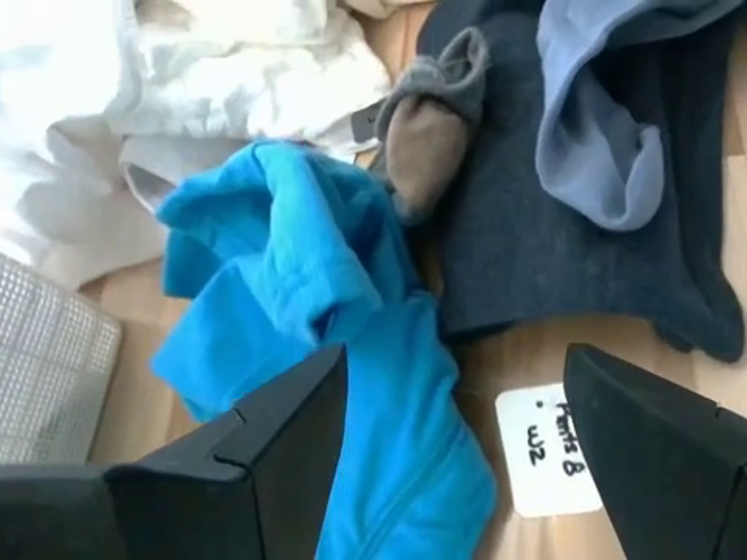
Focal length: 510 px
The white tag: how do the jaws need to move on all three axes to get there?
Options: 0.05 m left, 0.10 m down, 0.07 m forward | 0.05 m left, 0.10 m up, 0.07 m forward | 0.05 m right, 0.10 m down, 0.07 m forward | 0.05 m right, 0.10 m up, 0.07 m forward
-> 0.05 m right, 0.10 m down, 0.07 m forward
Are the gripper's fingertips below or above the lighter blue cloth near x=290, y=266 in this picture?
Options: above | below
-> below
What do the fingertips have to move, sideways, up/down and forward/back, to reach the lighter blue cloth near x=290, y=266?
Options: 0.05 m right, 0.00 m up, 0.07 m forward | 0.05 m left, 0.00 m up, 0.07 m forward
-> 0.05 m left, 0.00 m up, 0.07 m forward
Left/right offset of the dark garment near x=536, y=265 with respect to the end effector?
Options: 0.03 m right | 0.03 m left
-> 0.03 m right
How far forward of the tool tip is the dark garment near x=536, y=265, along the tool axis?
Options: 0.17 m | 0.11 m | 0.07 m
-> 0.07 m
